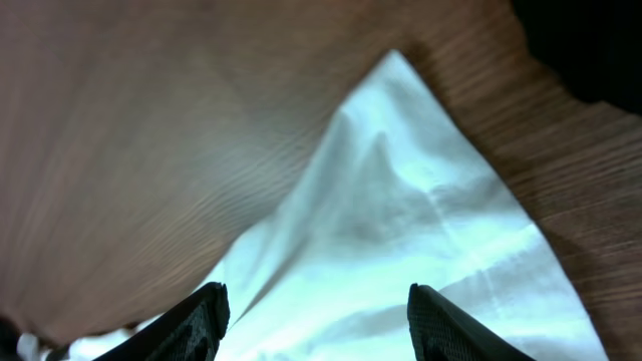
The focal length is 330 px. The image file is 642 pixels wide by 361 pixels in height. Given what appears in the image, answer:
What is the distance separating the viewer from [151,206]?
230 millimetres

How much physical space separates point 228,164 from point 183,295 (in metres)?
0.129

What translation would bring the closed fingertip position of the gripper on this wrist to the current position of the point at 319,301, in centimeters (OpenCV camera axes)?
(0.1, 3.1, 8.0)

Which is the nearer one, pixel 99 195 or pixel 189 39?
pixel 189 39

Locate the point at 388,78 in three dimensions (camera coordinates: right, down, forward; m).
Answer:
(0.027, -0.039, 0.126)

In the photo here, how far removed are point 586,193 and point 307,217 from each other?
0.365ft

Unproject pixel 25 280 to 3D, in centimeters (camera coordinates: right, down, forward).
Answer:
(-37.9, 13.1, 41.8)

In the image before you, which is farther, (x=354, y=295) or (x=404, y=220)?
(x=354, y=295)

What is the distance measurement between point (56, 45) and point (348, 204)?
9.18 inches

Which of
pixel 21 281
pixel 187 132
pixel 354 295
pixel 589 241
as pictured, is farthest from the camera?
pixel 21 281

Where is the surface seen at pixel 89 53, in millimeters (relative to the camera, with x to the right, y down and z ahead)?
(-148, -82, 209)

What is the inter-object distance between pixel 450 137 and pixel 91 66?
227 millimetres

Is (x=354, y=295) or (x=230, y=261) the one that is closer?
(x=354, y=295)

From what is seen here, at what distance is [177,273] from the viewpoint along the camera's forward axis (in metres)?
0.242

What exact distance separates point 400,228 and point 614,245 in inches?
2.83

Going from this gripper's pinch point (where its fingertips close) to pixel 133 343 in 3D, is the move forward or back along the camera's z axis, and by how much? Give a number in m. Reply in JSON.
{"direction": "back", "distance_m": 0.036}

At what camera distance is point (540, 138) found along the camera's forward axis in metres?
0.109

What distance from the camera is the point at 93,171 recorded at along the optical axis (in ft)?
0.832

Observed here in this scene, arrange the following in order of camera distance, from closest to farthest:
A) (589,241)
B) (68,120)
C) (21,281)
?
(589,241)
(68,120)
(21,281)

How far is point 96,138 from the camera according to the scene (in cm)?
23.6

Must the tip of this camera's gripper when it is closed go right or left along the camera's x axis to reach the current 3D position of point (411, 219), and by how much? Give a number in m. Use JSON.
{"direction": "right", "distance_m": 0.040}

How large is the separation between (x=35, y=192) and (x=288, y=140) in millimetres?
311

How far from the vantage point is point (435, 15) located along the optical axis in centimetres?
11.2

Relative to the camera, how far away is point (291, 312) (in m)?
0.187

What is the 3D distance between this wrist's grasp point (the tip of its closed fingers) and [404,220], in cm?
6.1

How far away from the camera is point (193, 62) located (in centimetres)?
17.1

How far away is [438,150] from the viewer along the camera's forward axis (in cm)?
12.5
